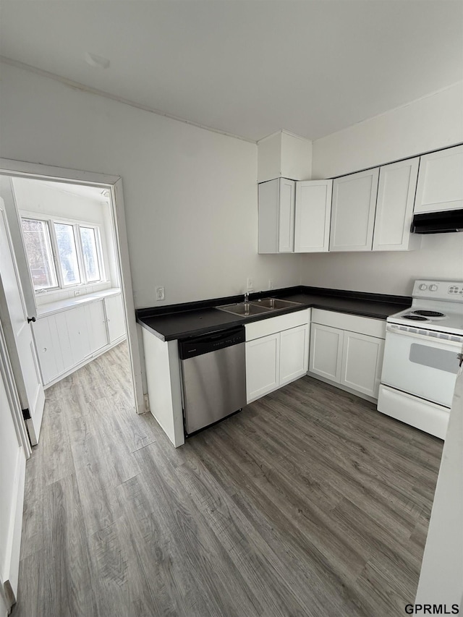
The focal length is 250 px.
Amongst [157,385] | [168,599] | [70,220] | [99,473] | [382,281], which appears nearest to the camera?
[168,599]

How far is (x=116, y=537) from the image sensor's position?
4.64ft

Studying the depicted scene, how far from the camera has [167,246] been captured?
2.43 m

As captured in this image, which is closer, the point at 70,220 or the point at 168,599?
the point at 168,599

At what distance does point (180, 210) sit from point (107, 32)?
3.95 feet

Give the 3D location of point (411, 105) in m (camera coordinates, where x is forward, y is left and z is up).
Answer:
(2.22, -1.57, 1.77)

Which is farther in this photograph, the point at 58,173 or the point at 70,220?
the point at 70,220

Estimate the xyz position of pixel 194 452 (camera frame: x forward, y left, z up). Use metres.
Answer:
(2.00, 0.29, -1.13)

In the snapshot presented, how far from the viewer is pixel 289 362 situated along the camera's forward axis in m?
2.84

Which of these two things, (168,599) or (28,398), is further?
(28,398)

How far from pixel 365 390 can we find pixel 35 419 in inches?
121

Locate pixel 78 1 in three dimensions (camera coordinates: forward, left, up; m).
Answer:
(1.25, 0.75, 1.50)

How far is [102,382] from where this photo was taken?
124 inches

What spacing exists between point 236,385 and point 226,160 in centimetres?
229

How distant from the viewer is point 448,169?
2.08m

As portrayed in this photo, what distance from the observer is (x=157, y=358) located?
212 centimetres

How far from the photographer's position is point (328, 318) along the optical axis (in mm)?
2771

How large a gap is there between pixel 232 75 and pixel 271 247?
1553 mm

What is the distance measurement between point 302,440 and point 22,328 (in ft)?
8.60

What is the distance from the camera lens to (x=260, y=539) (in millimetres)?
1389

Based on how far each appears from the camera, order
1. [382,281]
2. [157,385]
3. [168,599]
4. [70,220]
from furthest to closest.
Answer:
[70,220], [382,281], [157,385], [168,599]

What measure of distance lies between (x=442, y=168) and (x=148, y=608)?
11.2 feet

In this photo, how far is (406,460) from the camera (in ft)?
6.14
